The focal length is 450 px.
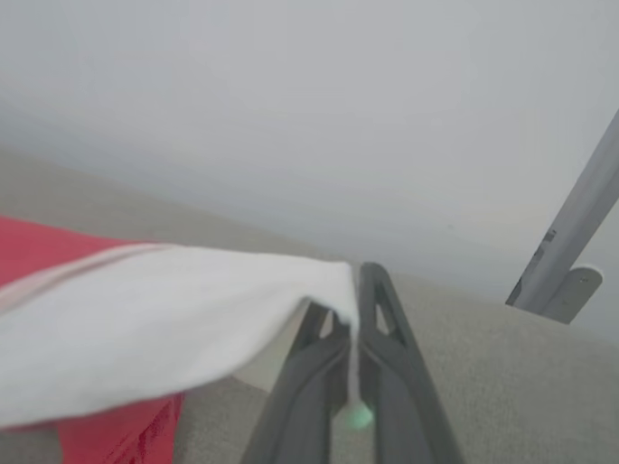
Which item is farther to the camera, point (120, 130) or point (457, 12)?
point (120, 130)

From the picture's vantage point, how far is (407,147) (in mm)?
501

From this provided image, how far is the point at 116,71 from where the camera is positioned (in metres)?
0.557

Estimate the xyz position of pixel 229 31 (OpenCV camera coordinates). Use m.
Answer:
(-0.086, -0.216, 0.471)

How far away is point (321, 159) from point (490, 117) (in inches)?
8.08

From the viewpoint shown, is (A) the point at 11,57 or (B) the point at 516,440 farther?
(A) the point at 11,57

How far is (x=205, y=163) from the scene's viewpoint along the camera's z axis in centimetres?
61.7

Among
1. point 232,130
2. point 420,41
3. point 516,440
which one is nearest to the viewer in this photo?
point 516,440

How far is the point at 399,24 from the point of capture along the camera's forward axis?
0.411m

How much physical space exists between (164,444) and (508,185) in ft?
1.378

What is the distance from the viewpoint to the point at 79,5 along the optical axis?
506 mm

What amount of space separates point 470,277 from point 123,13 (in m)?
0.544

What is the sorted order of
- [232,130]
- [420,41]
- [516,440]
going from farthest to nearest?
[232,130], [420,41], [516,440]

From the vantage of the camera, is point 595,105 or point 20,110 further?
point 20,110

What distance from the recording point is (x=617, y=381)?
1.246 ft

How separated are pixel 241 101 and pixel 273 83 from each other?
0.168ft

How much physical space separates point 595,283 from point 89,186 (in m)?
0.637

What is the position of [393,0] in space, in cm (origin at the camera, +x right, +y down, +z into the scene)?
(7.8, -21.6, 39.7)

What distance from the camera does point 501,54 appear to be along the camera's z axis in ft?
1.308

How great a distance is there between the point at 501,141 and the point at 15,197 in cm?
50.0

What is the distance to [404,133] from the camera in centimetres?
48.9

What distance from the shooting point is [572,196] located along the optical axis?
493 millimetres

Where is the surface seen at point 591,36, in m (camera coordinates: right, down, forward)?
(0.250, -0.173, 0.364)
